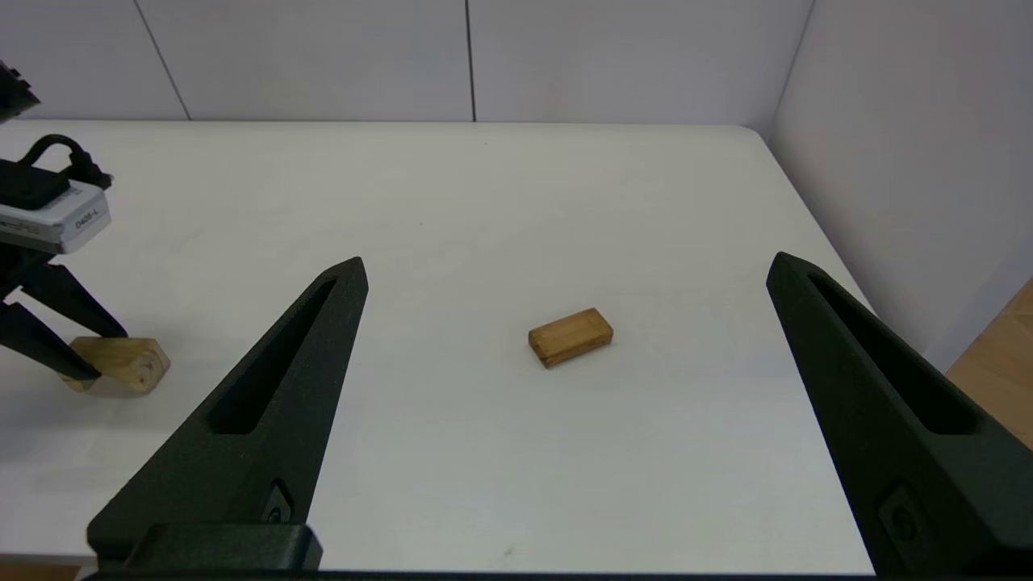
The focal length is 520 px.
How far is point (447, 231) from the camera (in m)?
0.54
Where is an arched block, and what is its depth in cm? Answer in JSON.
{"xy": [121, 363], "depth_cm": 36.3}
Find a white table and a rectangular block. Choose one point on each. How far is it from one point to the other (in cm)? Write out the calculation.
White table: at (483, 202), depth: about 58.3 cm
Rectangular block: at (570, 337), depth: about 40.0 cm
Offset across the image: about 15.7 cm
Depth offset = 58.3 - 40.0 = 18.3 cm
Total distance = sqrt(offset across the image^2 + depth offset^2) = sqrt(15.7^2 + 18.3^2) = 24.1 cm
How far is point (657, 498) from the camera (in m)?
0.32
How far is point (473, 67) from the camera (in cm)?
66.5
